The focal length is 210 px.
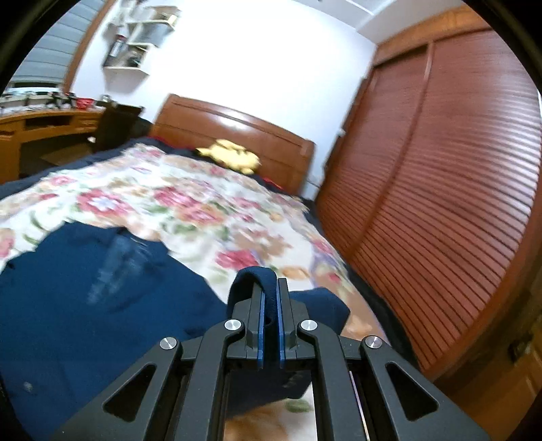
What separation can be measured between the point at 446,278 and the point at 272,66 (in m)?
1.867

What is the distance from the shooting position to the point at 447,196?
18.61 inches

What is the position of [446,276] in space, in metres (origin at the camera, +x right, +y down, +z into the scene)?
(0.458, 0.126, 0.412)

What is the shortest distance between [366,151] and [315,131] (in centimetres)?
81.0

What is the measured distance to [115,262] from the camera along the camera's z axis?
0.394 m

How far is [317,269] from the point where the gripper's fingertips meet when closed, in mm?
627

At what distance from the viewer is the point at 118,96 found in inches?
50.67

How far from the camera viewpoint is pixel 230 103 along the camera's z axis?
152.8 centimetres

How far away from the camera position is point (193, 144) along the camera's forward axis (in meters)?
1.565

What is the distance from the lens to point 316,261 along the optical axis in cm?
78.0

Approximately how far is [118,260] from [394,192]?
3.003ft

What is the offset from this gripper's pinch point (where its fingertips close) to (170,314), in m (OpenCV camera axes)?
(-0.183, 0.122, 0.214)

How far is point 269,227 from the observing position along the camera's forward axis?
3.280ft

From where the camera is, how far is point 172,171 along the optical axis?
1.205 m

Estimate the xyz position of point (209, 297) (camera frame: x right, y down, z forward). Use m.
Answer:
(-0.132, 0.152, 0.442)

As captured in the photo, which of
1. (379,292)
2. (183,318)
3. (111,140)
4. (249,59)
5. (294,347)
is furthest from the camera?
(249,59)

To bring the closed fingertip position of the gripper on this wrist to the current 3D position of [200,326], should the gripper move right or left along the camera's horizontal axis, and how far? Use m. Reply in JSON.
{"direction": "left", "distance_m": 0.127}

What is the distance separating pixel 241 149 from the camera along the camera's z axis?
5.199ft

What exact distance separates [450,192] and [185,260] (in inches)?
30.91

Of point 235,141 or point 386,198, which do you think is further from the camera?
point 235,141

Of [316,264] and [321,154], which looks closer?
[316,264]

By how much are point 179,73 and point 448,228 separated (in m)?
2.002

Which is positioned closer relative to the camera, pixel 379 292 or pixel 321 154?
pixel 379 292

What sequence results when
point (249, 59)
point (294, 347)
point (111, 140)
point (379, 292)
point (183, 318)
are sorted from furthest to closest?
point (249, 59) > point (111, 140) > point (379, 292) > point (183, 318) > point (294, 347)

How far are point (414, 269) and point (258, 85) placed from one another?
170.4 centimetres

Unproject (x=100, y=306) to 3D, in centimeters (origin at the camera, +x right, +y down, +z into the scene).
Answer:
(-30.3, 14.1, 27.8)

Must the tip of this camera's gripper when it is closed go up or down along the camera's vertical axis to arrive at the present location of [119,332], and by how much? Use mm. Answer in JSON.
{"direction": "down", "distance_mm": 133}
